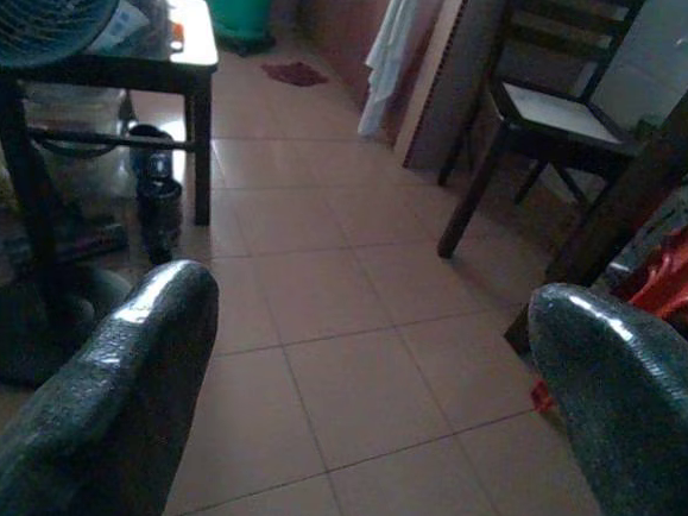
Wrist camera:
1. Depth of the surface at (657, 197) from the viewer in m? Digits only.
0.908
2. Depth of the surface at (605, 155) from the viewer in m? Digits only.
1.152
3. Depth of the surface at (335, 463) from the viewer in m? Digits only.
0.860
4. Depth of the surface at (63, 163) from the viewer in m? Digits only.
1.039
